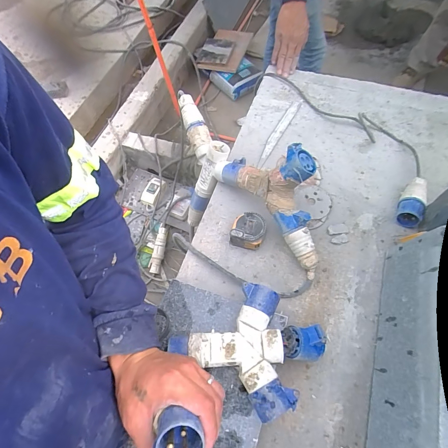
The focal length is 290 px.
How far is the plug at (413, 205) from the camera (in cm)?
60.4
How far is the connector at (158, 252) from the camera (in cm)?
135.2
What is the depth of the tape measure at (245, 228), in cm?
60.0
